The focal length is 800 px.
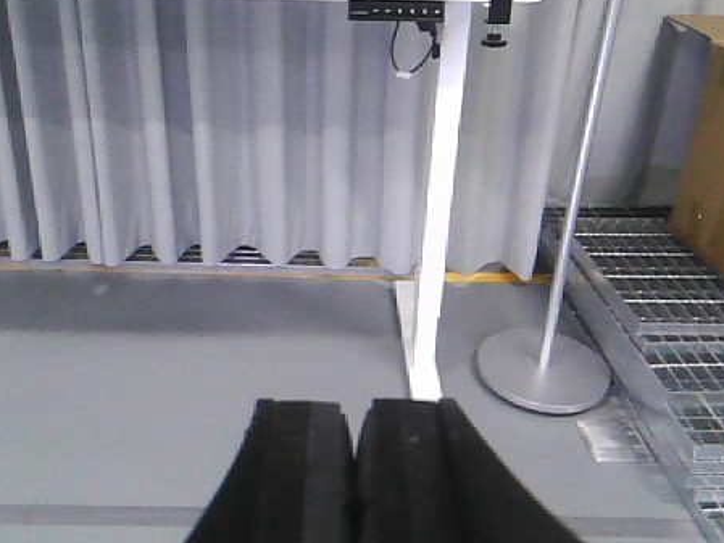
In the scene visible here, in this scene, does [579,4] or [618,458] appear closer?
[618,458]

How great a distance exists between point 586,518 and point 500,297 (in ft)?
2.412

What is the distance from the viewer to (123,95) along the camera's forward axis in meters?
1.838

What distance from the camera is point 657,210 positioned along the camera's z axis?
2.227 meters

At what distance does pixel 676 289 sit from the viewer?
1721mm

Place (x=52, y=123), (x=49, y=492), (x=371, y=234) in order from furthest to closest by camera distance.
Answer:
(x=371, y=234)
(x=52, y=123)
(x=49, y=492)

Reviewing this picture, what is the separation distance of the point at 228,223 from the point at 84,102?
17.49 inches

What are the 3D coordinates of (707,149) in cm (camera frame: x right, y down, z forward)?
(75.9, -27.1, 177.0)

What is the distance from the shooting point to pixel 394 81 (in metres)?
1.815

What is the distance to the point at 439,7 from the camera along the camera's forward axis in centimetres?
107.0

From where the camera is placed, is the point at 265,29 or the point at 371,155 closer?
the point at 265,29

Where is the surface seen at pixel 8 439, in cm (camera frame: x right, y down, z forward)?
(-64.8, 30.8, 148.8)

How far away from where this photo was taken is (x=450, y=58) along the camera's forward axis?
1345mm

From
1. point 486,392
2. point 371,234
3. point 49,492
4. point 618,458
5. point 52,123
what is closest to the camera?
point 49,492

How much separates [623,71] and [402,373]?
3.165 feet

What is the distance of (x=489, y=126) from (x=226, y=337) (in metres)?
0.801

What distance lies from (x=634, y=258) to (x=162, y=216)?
1128 mm

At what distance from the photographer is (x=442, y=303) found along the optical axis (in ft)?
6.563

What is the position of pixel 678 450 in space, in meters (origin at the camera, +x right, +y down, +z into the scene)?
(0.553, 0.313, 1.426)

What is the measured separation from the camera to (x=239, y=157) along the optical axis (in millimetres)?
1954

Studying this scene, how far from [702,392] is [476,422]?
419mm

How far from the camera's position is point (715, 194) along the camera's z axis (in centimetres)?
174.6

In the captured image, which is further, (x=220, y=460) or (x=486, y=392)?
(x=486, y=392)
